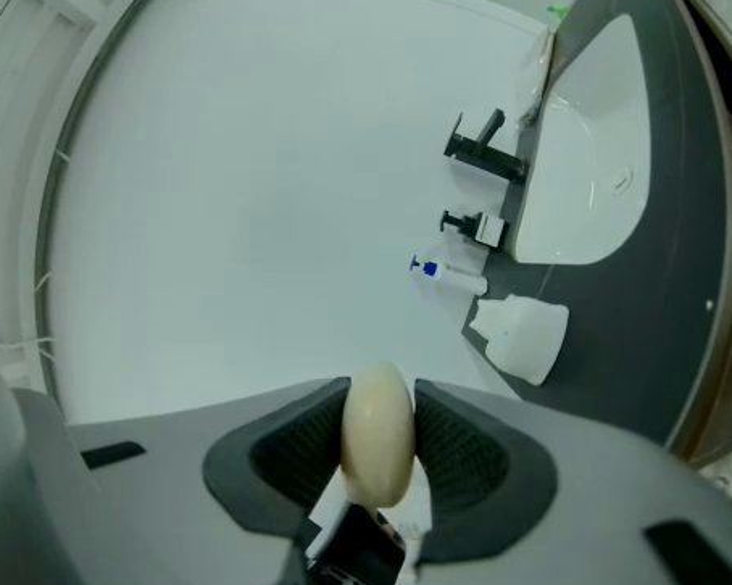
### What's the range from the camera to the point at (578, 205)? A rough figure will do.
33 centimetres

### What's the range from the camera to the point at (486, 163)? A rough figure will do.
44 centimetres

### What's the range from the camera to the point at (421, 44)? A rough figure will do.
45 centimetres

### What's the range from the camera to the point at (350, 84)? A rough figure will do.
50 centimetres

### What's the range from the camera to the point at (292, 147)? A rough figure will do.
55 centimetres

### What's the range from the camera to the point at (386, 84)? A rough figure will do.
49 centimetres

